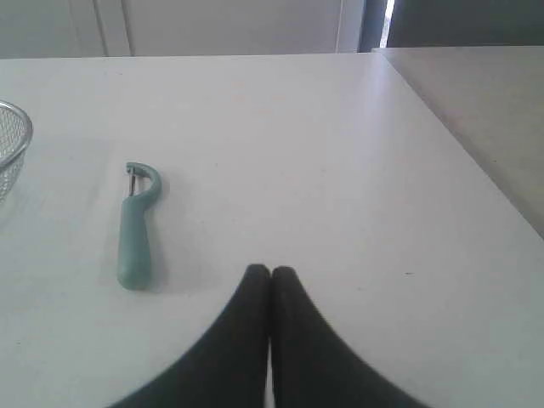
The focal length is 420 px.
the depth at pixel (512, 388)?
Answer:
24.8 cm
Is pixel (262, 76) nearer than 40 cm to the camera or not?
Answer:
no
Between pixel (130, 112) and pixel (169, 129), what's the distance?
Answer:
7.3 cm
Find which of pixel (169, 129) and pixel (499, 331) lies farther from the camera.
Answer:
pixel (169, 129)
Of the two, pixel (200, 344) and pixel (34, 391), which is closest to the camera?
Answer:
pixel (200, 344)
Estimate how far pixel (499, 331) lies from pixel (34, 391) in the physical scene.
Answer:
29.3 cm
